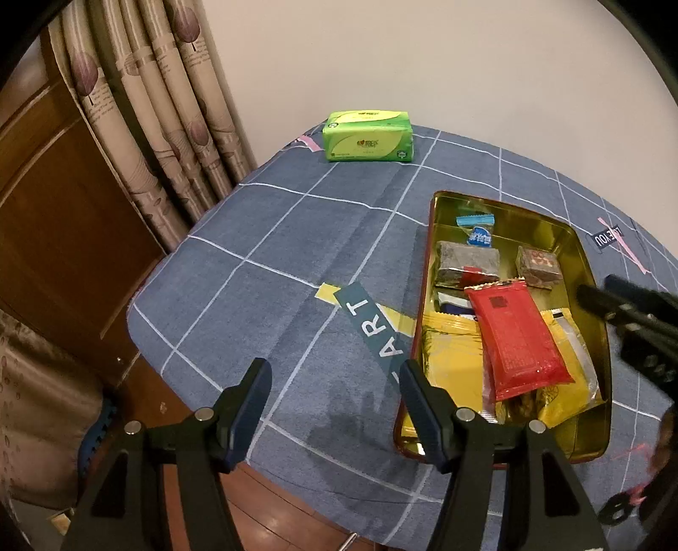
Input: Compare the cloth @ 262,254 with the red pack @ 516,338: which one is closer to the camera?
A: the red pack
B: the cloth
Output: A
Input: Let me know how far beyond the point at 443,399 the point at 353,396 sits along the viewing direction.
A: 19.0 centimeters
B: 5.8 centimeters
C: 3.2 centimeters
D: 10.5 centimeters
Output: D
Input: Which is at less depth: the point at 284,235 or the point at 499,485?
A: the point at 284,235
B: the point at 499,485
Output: B
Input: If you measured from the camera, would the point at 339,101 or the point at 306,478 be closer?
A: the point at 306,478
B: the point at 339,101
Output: A
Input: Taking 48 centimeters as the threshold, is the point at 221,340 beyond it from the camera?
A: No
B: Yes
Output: A
